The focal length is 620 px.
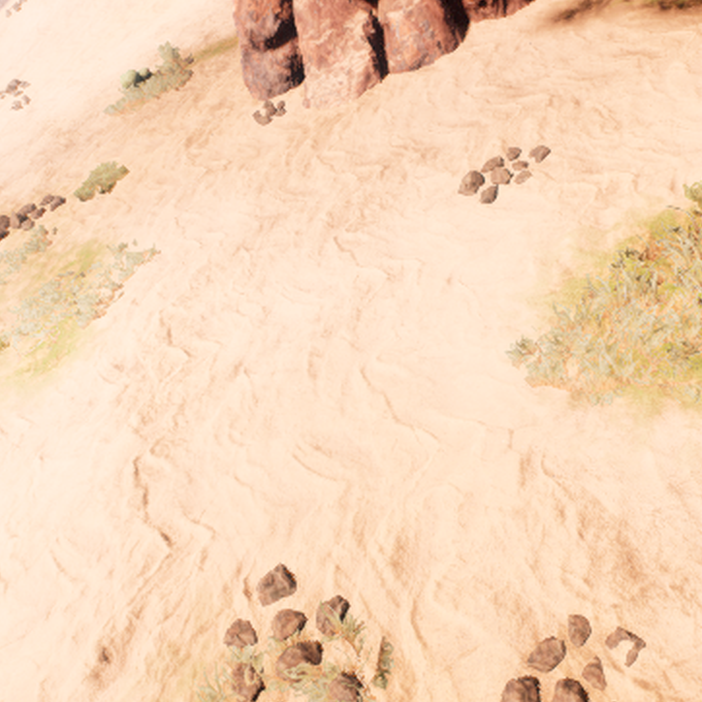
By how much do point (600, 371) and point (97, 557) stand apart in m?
2.65

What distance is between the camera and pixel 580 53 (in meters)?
4.97

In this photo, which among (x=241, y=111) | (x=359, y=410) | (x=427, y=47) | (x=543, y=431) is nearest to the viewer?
(x=543, y=431)

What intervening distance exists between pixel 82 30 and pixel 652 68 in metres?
13.0

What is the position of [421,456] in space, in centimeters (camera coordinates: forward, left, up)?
(288, -34, -49)

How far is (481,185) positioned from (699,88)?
1612 millimetres

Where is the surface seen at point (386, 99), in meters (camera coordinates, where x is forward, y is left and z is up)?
(5.83, -0.36, 2.37)

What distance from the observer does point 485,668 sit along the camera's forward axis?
2.15 m

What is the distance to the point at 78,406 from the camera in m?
4.33

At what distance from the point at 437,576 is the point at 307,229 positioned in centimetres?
301

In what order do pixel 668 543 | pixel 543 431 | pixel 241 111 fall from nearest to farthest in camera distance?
pixel 668 543 → pixel 543 431 → pixel 241 111

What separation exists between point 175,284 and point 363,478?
271 centimetres

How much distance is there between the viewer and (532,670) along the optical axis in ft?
6.86

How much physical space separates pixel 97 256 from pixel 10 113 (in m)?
7.42

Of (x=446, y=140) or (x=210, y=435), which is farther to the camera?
(x=446, y=140)

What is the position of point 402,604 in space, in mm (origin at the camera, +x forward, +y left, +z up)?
(2454, -214, -1000)

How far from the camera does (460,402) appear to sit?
3.02m

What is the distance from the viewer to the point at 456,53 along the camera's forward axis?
5.89 m

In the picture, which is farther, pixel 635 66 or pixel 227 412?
pixel 635 66

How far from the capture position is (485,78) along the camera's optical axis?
5.33 m

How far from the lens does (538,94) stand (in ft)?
15.5

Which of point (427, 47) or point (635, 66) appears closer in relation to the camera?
point (635, 66)

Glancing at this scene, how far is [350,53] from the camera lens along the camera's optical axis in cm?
624
